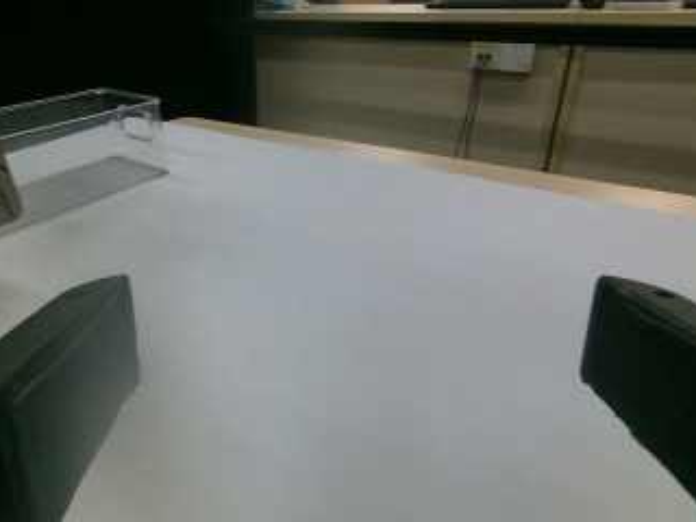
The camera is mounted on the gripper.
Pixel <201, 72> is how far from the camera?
4.4ft
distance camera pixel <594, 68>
4.3ft
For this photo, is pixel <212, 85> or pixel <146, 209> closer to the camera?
pixel <146, 209>
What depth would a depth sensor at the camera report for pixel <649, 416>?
0.3ft
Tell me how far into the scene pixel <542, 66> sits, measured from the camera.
4.4ft
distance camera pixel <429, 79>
4.9ft
